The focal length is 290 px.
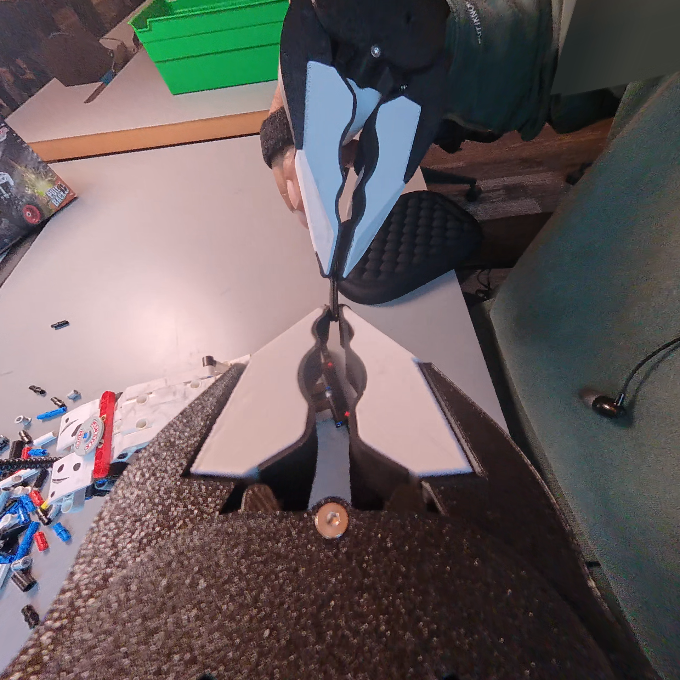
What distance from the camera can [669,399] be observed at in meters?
0.147

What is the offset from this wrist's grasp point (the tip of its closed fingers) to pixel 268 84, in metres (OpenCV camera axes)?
(-0.138, -0.477, 0.396)

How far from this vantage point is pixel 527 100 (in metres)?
0.278

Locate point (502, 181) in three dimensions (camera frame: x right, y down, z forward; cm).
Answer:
(83.4, -81.2, 146.2)

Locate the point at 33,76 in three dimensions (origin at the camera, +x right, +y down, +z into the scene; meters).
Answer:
(-2.294, -1.973, 2.135)

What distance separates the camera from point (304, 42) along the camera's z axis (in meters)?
0.138

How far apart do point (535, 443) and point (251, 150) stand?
0.579 metres

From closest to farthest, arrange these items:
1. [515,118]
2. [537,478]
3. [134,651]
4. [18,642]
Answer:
[134,651] → [537,478] → [18,642] → [515,118]

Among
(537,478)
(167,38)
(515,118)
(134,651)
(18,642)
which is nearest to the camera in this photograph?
(134,651)

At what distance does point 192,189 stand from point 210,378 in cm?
40.2

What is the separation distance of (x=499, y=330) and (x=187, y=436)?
26.8 centimetres

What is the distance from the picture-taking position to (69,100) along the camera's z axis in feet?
1.997

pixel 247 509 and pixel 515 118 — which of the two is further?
pixel 515 118

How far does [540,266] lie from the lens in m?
0.231

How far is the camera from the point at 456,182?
4.616 feet

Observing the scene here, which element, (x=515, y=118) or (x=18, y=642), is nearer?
(x=18, y=642)

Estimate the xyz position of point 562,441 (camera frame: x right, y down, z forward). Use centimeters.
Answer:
(15.1, 6.8, 19.3)

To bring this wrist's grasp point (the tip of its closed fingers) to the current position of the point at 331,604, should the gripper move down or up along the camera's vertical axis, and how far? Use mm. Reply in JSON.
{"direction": "down", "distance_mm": 54}

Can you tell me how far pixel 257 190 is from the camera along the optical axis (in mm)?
433

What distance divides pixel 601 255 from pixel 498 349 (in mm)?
107

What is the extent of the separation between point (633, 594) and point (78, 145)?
89.0cm

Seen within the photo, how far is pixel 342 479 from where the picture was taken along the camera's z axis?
0.224 m

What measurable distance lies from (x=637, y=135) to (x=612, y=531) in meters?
0.240

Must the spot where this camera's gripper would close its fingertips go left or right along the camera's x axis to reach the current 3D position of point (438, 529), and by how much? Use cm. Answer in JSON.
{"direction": "right", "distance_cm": 1.7}

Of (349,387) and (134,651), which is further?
(349,387)

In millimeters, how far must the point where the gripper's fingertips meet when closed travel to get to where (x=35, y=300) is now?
438

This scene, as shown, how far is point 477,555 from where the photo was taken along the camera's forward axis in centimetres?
4.8
